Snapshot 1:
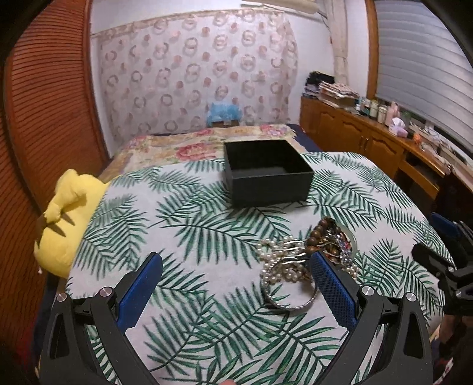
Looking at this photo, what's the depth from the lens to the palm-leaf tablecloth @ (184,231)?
25.0 cm
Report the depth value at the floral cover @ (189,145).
121.0 cm
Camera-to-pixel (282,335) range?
14.2 cm
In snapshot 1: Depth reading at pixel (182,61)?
147.8 cm
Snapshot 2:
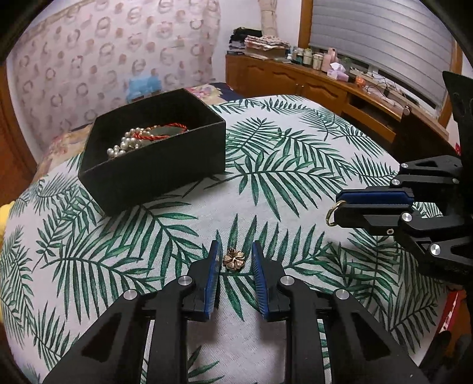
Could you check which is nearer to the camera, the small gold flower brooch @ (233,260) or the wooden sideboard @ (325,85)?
the small gold flower brooch
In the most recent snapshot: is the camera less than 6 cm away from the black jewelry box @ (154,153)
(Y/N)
N
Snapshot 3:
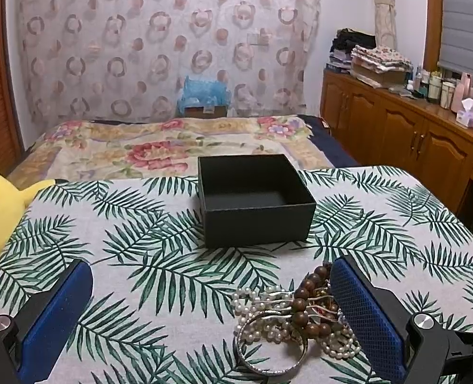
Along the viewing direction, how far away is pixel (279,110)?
228.8 cm
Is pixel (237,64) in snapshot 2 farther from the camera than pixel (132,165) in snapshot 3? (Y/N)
Y
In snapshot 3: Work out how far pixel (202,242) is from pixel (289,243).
10.8 cm
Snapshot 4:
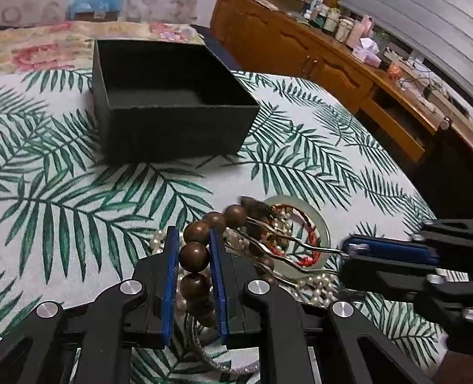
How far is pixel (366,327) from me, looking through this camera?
6.6 cm
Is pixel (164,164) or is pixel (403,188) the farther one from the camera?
pixel (403,188)
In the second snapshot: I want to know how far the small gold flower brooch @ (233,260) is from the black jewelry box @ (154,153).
9.9 cm
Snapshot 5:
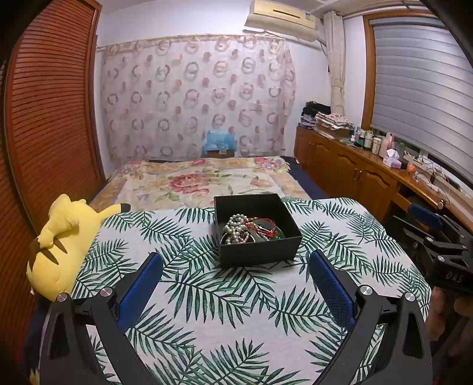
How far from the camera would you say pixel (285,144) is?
226.5 cm
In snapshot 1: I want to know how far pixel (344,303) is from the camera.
6.2 cm
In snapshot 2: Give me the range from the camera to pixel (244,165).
19.2 cm
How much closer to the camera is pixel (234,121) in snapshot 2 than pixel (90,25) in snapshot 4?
74.5 cm
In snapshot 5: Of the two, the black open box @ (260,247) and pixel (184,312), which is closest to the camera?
pixel (184,312)
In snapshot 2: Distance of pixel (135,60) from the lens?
119.6 cm
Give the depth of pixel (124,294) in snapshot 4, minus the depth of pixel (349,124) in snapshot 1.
-122.2 cm
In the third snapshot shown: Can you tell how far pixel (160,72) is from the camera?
198.7 cm
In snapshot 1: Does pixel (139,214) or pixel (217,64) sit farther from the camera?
pixel (217,64)
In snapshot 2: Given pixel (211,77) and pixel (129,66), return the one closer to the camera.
pixel (129,66)
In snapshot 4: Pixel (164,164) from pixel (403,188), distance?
34.7 cm
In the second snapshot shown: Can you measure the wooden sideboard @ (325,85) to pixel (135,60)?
176.6 cm
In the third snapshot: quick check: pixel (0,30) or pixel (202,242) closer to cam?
pixel (202,242)
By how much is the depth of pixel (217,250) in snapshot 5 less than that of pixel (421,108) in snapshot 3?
102.5 cm
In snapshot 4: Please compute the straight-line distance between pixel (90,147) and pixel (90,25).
123.5 cm
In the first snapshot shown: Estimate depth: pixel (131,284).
7.0 cm
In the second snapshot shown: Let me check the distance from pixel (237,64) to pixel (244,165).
202.0 cm
